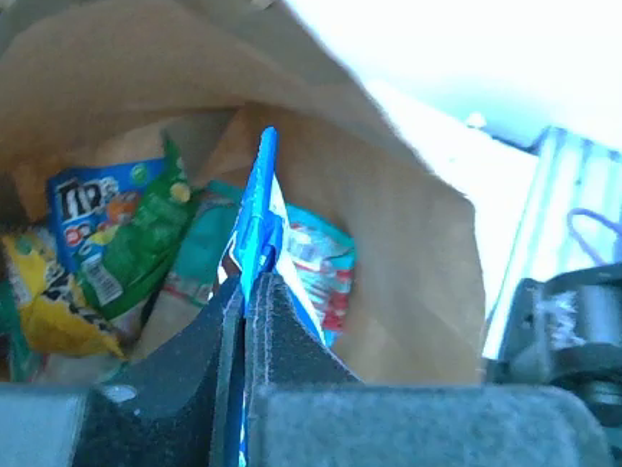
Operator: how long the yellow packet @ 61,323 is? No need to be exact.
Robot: Roughly 91 mm.
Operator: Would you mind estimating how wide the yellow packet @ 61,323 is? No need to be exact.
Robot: Roughly 40 mm.
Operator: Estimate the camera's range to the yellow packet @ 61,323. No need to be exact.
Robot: Roughly 348 mm.
